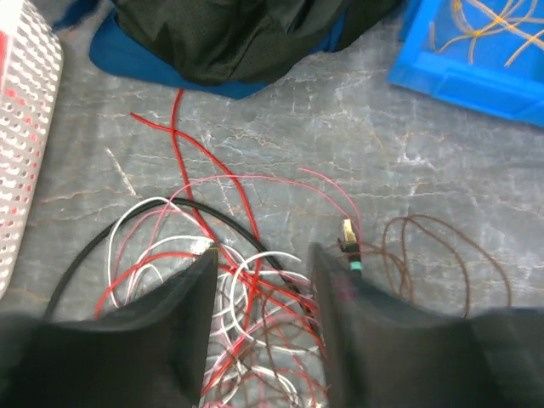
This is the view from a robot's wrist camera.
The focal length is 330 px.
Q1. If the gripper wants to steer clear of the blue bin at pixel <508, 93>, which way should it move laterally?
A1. left

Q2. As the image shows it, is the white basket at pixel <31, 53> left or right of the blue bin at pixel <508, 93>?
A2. left

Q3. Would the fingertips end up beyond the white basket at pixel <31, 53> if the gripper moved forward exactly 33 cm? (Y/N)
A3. Y

